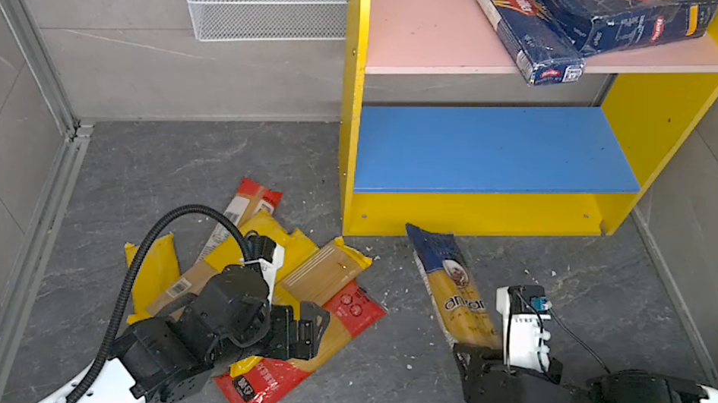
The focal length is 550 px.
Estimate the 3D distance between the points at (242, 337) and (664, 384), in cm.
39.2
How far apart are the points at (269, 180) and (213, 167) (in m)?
0.12
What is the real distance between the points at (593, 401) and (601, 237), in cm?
62.6
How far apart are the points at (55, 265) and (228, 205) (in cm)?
32.8
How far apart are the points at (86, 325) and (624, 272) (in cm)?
94.9
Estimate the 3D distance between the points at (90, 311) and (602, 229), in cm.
94.1
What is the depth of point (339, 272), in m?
0.95
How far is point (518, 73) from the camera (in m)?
0.72
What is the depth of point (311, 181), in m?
1.13
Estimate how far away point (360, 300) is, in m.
0.93
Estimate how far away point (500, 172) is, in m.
0.96
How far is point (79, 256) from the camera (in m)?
1.02
